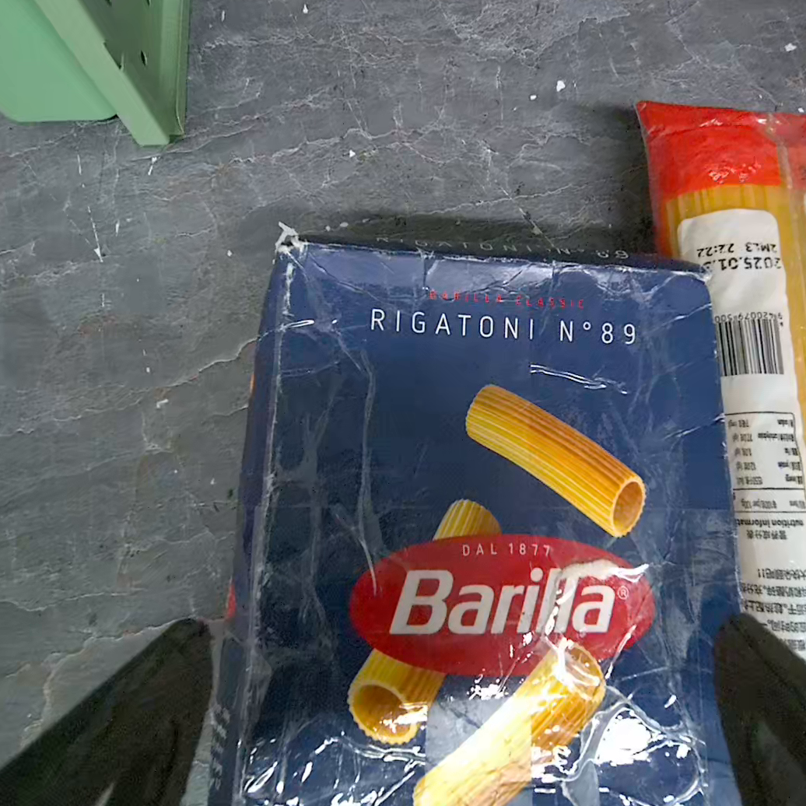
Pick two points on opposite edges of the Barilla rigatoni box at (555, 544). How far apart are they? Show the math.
Real size ≈ 14.0 cm
Endpoints: (241, 544), (733, 544)
Size in pixels = 733 − 241 = 492 px
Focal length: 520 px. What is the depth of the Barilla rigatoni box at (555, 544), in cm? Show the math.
Distance = focal length × real size / size in pixels = 520 × 14.0 / 492 = 14.8 cm
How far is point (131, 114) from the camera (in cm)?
20.4
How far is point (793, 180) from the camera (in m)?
0.20
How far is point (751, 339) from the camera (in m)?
0.18
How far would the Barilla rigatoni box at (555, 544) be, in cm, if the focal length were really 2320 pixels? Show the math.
Distance = focal length × real size / size in pixels = 2320 × 14.0 / 492 = 66.0 cm
